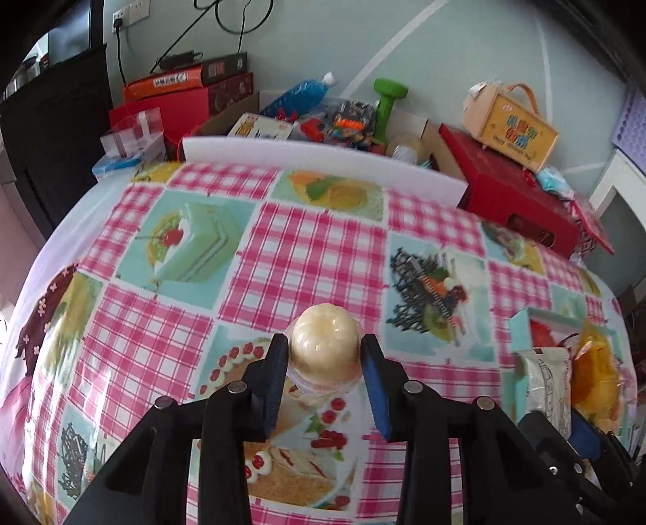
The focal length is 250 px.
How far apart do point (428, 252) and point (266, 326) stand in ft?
0.549

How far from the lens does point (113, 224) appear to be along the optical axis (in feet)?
0.659

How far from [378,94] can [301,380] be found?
58.2 centimetres

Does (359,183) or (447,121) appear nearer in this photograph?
(359,183)

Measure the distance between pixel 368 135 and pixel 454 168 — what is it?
0.208 metres

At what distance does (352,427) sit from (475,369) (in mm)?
117

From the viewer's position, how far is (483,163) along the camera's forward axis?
1.097ft

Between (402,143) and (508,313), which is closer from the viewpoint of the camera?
(508,313)

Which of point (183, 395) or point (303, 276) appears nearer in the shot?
point (183, 395)

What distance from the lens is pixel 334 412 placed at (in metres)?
0.147

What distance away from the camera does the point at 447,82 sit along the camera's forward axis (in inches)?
14.54

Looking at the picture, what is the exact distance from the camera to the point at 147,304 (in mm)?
170

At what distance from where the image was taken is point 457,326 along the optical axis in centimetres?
19.5

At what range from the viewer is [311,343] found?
10.6 cm

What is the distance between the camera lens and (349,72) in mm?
406

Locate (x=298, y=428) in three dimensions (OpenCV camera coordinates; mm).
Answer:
(-15, 97, 138)

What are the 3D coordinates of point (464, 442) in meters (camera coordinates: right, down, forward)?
(0.047, 0.054, 0.058)

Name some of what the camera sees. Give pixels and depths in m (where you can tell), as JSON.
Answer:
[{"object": "white packet", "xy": [545, 384]}, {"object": "clear plastic box", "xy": [133, 137]}, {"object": "yellow gift case", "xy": [513, 129]}, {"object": "white foam strip", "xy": [323, 161], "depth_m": 0.285}, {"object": "cream pudding cup", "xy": [325, 335], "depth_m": 0.107}, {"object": "green dumbbell", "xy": [388, 100], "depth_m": 0.407}]
